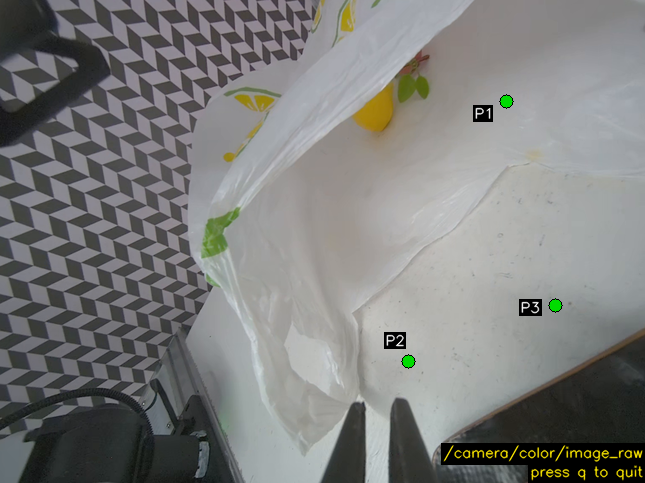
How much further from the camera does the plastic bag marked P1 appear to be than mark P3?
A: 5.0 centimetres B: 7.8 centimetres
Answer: B
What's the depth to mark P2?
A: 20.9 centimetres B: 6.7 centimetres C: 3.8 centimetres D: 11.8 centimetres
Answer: A
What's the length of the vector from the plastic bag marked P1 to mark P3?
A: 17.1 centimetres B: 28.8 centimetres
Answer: A
